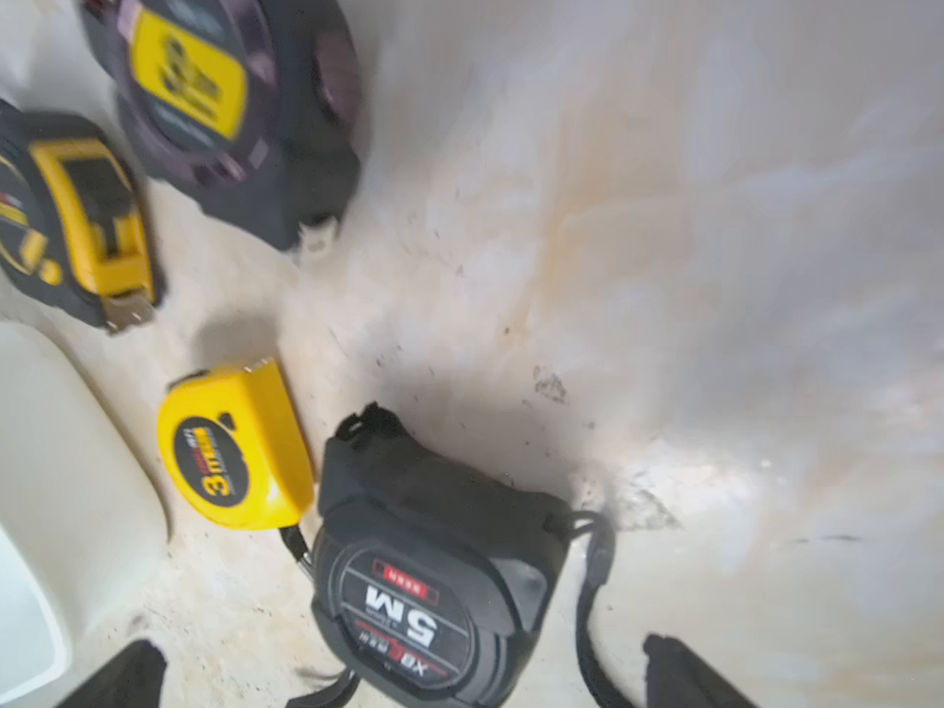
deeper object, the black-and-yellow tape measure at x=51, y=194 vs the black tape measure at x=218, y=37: black-and-yellow tape measure
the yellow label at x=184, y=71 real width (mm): 17
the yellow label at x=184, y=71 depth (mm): 112
